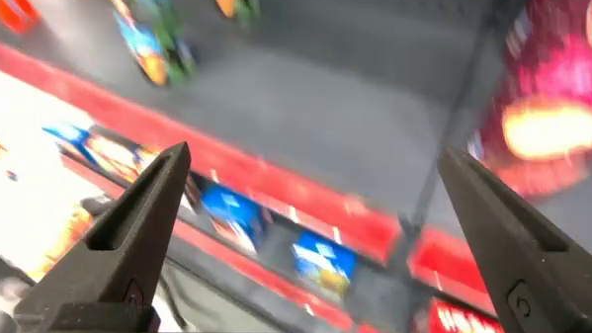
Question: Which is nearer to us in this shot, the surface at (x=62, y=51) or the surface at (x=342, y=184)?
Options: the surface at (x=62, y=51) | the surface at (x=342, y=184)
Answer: the surface at (x=342, y=184)

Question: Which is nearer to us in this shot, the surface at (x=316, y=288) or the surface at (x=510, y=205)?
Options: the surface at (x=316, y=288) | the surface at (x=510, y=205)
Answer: the surface at (x=510, y=205)

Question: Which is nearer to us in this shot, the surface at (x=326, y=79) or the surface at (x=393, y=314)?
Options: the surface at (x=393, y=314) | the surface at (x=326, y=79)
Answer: the surface at (x=326, y=79)

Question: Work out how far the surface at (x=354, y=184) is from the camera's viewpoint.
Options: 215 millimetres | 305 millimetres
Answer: 305 millimetres

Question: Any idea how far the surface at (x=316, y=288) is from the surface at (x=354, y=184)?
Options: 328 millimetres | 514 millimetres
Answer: 328 millimetres

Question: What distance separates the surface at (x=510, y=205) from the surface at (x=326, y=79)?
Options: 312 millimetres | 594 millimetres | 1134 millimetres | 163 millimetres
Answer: 312 millimetres

